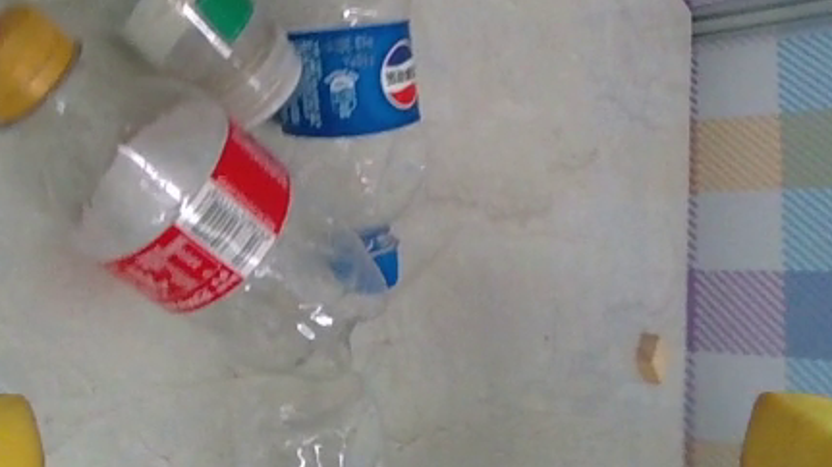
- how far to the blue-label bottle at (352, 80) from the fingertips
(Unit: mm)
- About 201 millimeters.
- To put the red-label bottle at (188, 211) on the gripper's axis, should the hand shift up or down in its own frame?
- Down.
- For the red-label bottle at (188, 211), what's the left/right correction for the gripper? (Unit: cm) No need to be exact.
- 5 centimeters to the left.
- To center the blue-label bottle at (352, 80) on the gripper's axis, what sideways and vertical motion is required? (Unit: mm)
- 12 millimeters to the left, 29 millimeters down.
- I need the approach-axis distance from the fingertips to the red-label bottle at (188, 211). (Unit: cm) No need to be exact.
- About 11 centimeters.
